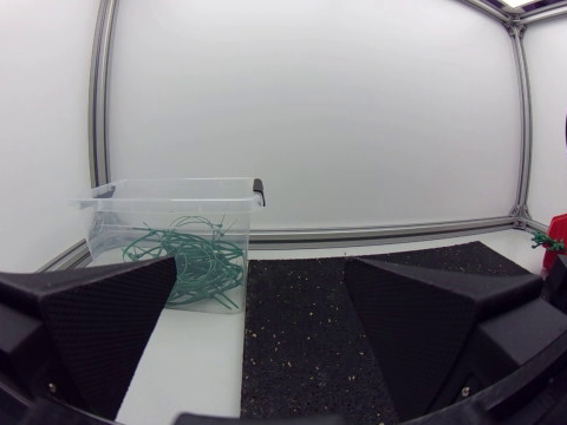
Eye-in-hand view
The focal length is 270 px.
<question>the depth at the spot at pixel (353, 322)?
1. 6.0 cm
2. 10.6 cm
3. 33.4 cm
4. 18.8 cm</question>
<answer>3. 33.4 cm</answer>
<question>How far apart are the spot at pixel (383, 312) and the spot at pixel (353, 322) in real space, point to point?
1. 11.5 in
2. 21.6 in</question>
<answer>1. 11.5 in</answer>
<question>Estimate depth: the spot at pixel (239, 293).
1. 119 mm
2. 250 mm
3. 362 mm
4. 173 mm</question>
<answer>3. 362 mm</answer>
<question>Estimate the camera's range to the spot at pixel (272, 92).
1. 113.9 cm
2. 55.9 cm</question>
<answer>2. 55.9 cm</answer>
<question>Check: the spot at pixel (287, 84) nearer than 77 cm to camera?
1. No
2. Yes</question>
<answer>2. Yes</answer>
